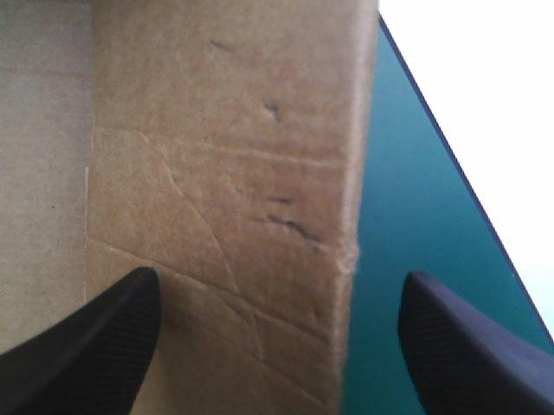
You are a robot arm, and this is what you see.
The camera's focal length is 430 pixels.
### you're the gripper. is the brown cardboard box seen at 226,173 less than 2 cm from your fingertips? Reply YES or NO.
NO.

